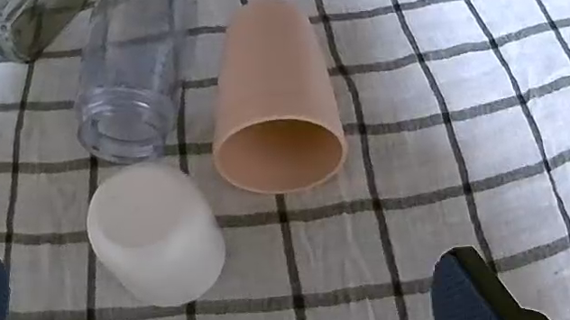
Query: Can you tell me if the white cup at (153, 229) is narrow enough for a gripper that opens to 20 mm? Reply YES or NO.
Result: NO
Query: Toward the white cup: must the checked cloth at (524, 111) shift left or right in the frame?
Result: left
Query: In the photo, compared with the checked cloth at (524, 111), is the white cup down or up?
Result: down
